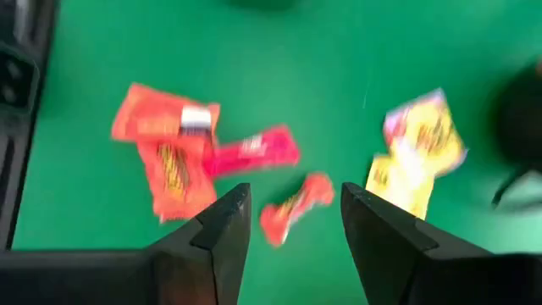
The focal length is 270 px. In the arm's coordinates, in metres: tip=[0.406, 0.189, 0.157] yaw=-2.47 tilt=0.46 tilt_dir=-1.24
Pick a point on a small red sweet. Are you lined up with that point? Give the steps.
Small red sweet: pixel (295, 207)
Where the gripper would land: (253, 183)
Gap right in the picture ≈ 0.037 m
Gap up in the picture ≈ -0.022 m
Picture right, in the arm's axes = (cos(yaw), sin(yaw)) = (cos(-2.47), sin(-2.47)) = (-0.783, -0.622)
Picture up, in the arm's axes = (-sin(yaw), cos(yaw)) = (0.622, -0.783)
Move = gap right * picture right + gap up * picture up = 0.037 * (-0.783, -0.622) + (-0.022) * (0.622, -0.783) = (-0.043, -0.006) m
New position = tip + move = (0.406, 0.189) + (-0.043, -0.006) = (0.363, 0.183) m
Distance to move = sqrt((-0.043)^2 + (-0.006)^2) = 0.043 m
Lined up (within 0.02 m)? 0.043 >= 0.02, so no
